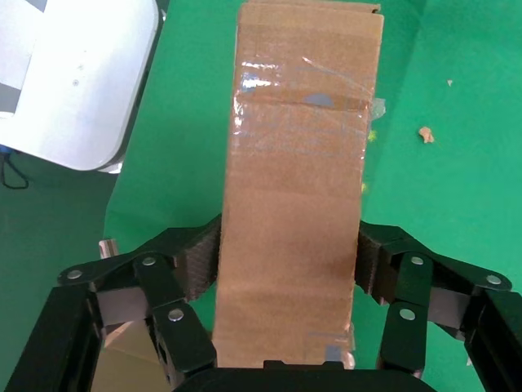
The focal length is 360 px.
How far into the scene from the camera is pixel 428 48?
36.8 cm

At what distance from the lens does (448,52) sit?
366mm

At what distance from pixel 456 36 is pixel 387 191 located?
175mm

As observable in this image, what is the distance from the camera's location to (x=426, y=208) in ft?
1.210

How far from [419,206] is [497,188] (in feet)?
0.265

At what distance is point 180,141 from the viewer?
40.3 cm

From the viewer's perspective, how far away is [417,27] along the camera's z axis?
369 mm

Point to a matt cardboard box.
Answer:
(293, 187)

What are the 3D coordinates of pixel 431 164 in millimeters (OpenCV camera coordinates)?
(179, -33, 369)

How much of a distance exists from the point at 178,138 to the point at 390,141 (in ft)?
0.760

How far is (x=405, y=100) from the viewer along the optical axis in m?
0.371

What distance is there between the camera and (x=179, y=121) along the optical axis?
40.3 centimetres

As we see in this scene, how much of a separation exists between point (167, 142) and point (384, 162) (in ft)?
0.787

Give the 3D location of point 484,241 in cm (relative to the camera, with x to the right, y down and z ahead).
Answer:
(23.1, 4.8, 36.3)

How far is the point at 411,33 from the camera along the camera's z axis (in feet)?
1.211
